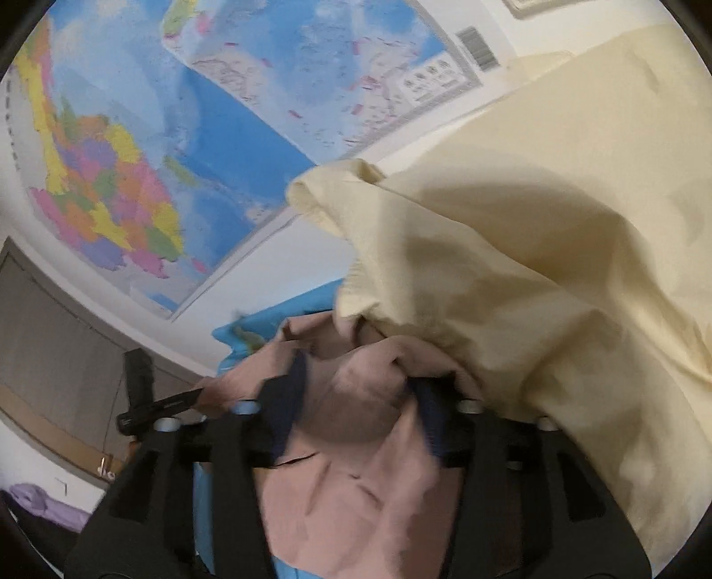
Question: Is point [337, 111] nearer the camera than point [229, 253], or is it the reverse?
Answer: Point [337, 111].

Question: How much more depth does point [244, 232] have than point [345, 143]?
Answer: 4.1 in.

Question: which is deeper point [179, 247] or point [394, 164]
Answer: Point [179, 247].

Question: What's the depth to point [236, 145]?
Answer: 7.1 in.

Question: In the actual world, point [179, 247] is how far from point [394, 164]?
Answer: 12.3 in.

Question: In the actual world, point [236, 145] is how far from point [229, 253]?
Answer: 6.1 in.

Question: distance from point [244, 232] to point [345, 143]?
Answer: 6.1 in.

